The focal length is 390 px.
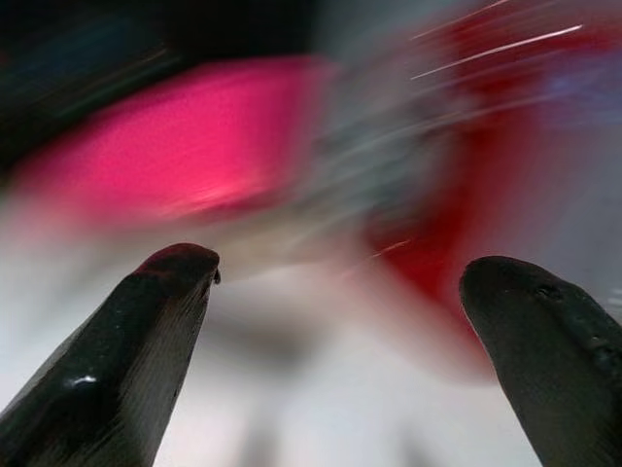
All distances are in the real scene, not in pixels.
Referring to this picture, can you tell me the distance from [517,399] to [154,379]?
0.071m

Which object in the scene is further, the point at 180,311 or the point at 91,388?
the point at 180,311

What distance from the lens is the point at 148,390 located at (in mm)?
63

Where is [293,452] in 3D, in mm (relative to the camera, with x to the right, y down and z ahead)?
(-8, 115, 200)

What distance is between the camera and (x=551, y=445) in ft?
0.229

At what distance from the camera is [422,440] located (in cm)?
22.8

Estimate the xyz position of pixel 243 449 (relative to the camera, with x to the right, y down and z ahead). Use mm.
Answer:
(-33, 109, 191)

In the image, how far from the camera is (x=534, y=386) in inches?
2.89

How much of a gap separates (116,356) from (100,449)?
0.013 metres

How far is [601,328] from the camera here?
62 millimetres

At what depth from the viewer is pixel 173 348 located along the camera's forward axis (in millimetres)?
73

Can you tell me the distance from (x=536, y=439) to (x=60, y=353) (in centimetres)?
8.5

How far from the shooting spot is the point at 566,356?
6.4cm

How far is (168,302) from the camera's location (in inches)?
2.75

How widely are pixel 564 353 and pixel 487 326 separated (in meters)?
0.026

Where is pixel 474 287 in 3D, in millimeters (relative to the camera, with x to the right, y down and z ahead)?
(40, 14, 94)

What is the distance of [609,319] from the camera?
65 mm

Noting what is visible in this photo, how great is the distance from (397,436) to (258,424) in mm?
83
